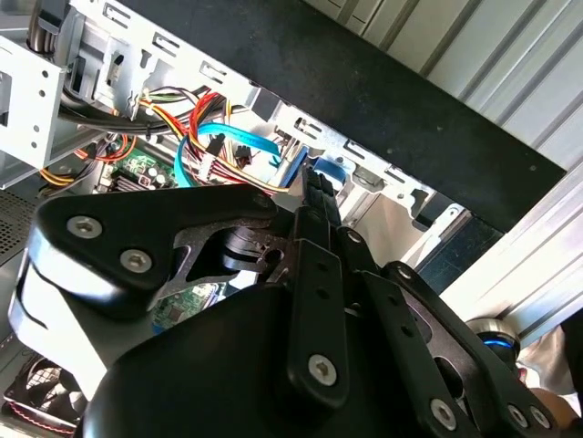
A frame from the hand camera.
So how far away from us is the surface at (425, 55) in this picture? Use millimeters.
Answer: 288
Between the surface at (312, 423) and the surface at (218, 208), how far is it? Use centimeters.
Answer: 6.1
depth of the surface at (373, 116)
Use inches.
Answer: 5.8
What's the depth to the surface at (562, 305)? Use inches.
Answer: 15.3
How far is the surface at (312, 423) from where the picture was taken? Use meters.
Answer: 0.061
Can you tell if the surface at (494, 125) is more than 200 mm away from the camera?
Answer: no
